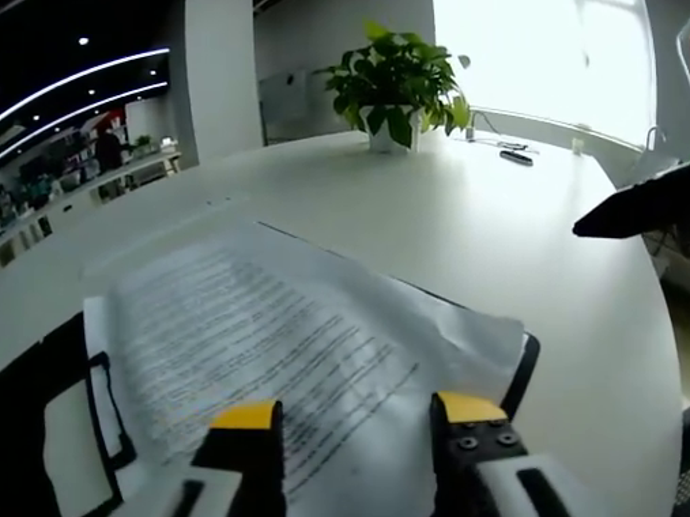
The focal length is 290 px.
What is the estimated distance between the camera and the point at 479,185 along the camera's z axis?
17.01 inches

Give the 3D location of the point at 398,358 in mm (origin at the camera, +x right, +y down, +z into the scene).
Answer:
(26, 49, 135)

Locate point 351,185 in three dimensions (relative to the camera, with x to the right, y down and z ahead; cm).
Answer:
(1.0, -11.6, 44.7)

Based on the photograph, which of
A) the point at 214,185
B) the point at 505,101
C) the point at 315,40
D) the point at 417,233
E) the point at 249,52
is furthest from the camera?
the point at 315,40

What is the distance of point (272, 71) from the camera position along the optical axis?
2.968m

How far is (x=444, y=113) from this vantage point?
0.662 m

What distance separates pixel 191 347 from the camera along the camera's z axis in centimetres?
15.0

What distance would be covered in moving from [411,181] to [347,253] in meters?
0.259

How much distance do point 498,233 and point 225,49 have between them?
2967mm

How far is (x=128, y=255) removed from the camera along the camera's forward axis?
0.304m

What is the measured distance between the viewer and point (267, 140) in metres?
3.448

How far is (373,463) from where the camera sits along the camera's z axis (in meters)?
0.090

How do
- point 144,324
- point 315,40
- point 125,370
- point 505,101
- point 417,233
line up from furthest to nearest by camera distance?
point 315,40 → point 505,101 → point 417,233 → point 144,324 → point 125,370

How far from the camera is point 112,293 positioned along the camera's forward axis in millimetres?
204

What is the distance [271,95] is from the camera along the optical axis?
9.850 ft

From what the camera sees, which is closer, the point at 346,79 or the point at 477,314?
the point at 477,314

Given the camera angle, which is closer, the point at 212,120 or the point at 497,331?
the point at 497,331

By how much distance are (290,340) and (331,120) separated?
3014 millimetres

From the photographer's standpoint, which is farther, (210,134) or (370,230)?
(210,134)

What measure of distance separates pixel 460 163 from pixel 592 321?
1.681ft

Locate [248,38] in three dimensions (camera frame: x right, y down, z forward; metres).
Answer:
(-0.989, -2.222, 2.140)

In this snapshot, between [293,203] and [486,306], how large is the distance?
291mm

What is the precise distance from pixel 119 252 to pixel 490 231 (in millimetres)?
481
